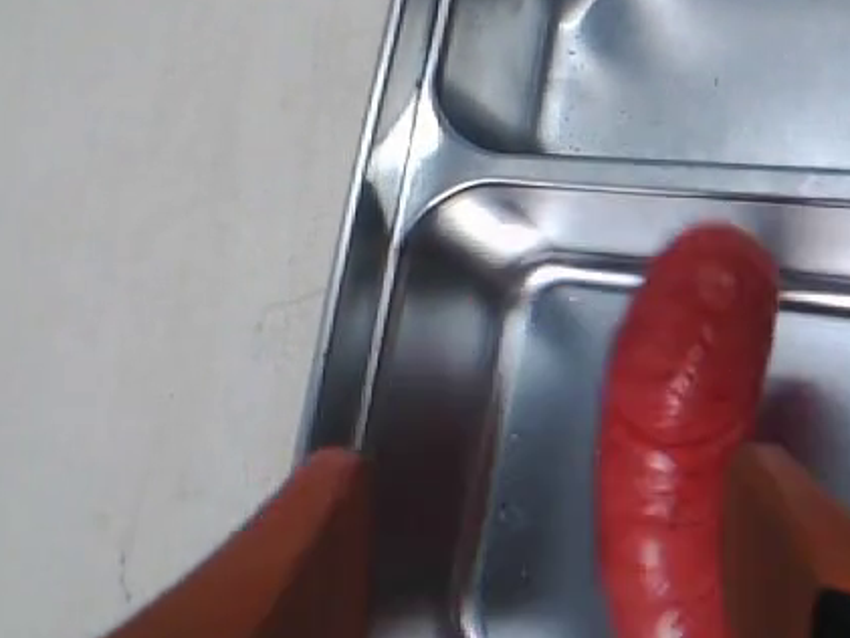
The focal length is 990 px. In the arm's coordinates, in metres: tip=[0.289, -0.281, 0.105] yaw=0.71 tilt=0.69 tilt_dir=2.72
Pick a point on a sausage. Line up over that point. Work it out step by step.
Sausage: pixel (683, 461)
Going straight down, the gripper lands at: (654, 522)
Gap right in the picture ~ 0.006 m
Gap up in the picture ~ 0.010 m
Picture right, in the arm's axes = (cos(yaw), sin(yaw)) = (cos(0.71), sin(0.71)) = (0.758, 0.652)
Picture up, in the arm's axes = (-sin(yaw), cos(yaw)) = (-0.652, 0.758)
Move = gap right * picture right + gap up * picture up = 0.006 * (0.758, 0.652) + 0.010 * (-0.652, 0.758) = (-0.002, 0.011) m
New position = tip + move = (0.289, -0.281) + (-0.002, 0.011) = (0.287, -0.270) m
Length of the move = sqrt((-0.002)**2 + 0.011**2) = 0.011 m
Lined up before moving (within 0.02 m)? 0.011 < 0.02, so yes
